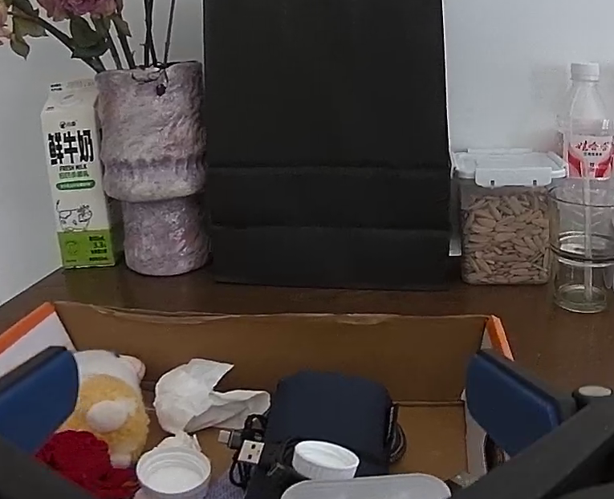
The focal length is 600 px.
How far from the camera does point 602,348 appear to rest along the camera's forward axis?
17.95 inches

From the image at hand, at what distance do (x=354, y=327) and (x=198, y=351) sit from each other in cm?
11.2

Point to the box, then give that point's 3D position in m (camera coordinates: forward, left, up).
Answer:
[274,337], at (0.399, 0.022, -0.059)

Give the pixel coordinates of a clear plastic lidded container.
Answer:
(364, 494)

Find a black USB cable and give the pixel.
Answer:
(254, 445)

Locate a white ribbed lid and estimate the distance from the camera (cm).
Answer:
(172, 474), 31.6 cm

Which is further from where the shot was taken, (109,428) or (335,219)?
(335,219)

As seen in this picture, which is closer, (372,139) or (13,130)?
(372,139)

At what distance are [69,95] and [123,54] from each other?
8.9 centimetres

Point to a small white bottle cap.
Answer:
(327, 459)

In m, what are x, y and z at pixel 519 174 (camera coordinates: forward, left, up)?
(0.550, -0.206, 0.070)

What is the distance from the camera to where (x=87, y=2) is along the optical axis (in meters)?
0.509

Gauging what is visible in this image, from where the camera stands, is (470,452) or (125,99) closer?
(470,452)

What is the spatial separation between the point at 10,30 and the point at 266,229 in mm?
353

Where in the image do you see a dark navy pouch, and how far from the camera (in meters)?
[333, 405], 0.326 meters

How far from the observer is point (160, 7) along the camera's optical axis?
0.620m

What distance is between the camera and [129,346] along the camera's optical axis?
0.425 m

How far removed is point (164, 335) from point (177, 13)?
0.426 m

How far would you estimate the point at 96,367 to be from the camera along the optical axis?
0.374 meters

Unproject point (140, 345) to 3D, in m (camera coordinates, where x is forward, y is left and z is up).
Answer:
(0.423, 0.121, -0.071)

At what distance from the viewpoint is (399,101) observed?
0.553 metres

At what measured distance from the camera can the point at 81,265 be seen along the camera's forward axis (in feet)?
2.336

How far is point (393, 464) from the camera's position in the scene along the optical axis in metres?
0.346
